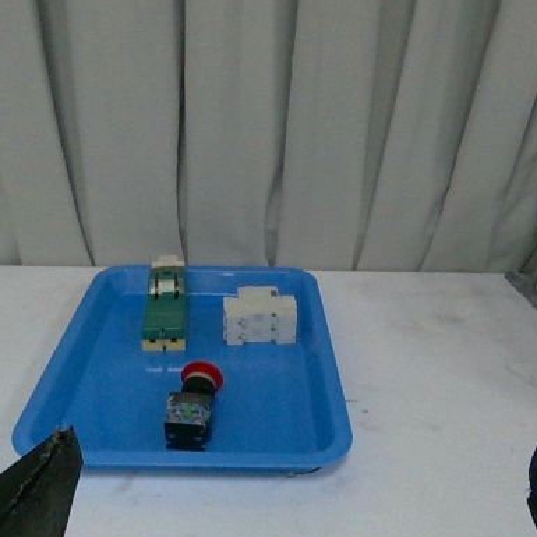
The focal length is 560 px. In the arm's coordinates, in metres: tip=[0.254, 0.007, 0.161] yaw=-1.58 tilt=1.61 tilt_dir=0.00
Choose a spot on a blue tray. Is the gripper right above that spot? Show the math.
Blue tray: pixel (281, 414)
Spot straight below the gripper: below the image
Offset right in the image ≈ 0.028 m
Offset up in the image ≈ 0.326 m
Image right, in the arm's axes = (cos(yaw), sin(yaw)) = (cos(-1.58), sin(-1.58)) = (-0.009, -1.000)
Image up, in the arm's axes = (-sin(yaw), cos(yaw)) = (1.000, -0.009)
Move = offset right · image right + offset up · image up = 0.028 · (-0.009, -1.000) + 0.326 · (1.000, -0.009) = (0.326, -0.031) m
New position = tip + move = (0.254, 0.007) + (0.326, -0.031) = (0.580, -0.024) m
Length of the move = √(0.326² + (-0.031)²) = 0.327 m
Lined up (within 0.02 m)? 0.327 ≥ 0.02, so no
